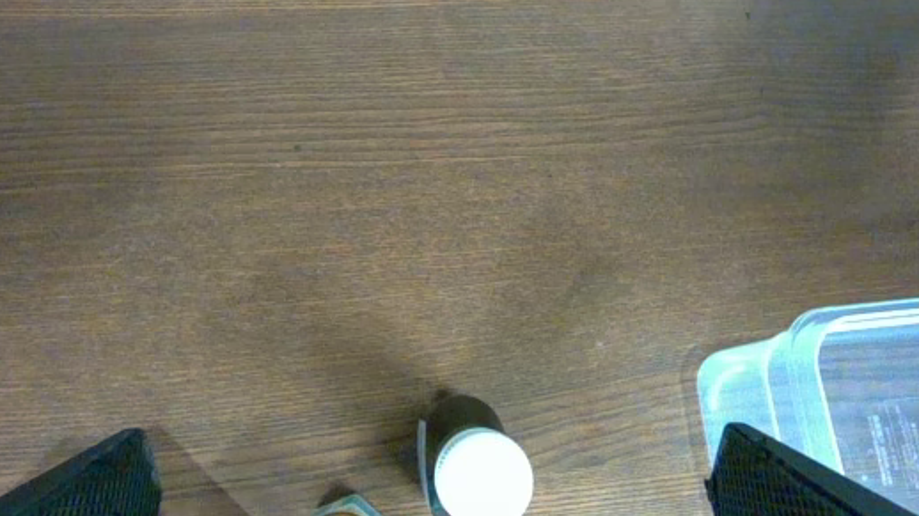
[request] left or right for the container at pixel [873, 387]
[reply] Right, I think.
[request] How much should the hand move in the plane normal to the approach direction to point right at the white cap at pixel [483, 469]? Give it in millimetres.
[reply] Shift 15 millimetres to the right and 67 millimetres down.
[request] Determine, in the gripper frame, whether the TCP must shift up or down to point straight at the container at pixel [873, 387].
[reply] In the gripper's own frame, pointing straight at the container at pixel [873, 387] requires the gripper to move down.
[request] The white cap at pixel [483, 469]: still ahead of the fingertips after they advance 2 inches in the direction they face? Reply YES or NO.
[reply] YES.
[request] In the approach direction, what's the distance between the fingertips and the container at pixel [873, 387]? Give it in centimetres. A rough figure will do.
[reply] Roughly 18 centimetres ahead of the tips.
